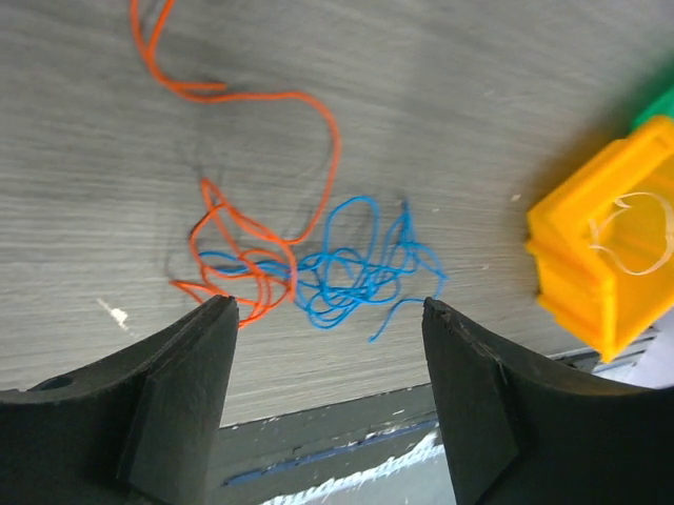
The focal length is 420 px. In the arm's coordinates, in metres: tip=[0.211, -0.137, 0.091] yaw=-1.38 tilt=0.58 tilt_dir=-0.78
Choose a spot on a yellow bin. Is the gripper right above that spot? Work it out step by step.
Yellow bin: pixel (605, 307)
Spot straight below the gripper: (251, 213)
Gap right in the image ≈ 0.235 m
Gap up in the image ≈ -0.098 m
Image right, in the arm's axes = (cos(yaw), sin(yaw)) = (cos(-1.38), sin(-1.38)) = (0.190, -0.982)
Image up, in the arm's axes = (-sin(yaw), cos(yaw)) = (0.982, 0.190)
Move = gap right · image right + gap up · image up = 0.235 · (0.190, -0.982) + (-0.098) · (0.982, 0.190) = (-0.052, -0.249) m
Goal = tip + move = (0.211, -0.137) + (-0.052, -0.249) = (0.159, -0.386) m
Distance to move = √((-0.052)² + (-0.249)²) = 0.254 m
Lined up (within 0.02 m)? 0.254 ≥ 0.02, so no
